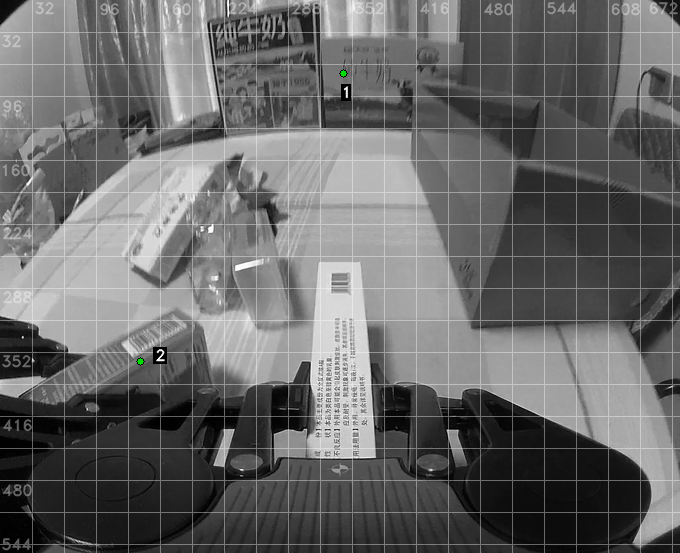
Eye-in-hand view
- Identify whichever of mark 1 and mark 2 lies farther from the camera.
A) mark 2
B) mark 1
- B)
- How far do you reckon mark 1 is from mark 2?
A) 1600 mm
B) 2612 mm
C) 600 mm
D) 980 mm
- C)
